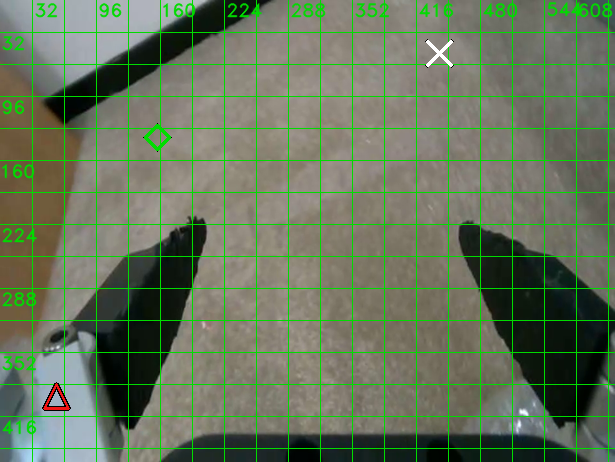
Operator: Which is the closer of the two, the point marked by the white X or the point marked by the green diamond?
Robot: The point marked by the white X is closest.
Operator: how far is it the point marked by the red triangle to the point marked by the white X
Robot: approx 19.6 in
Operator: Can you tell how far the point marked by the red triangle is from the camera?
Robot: 2.3 in, roughly.
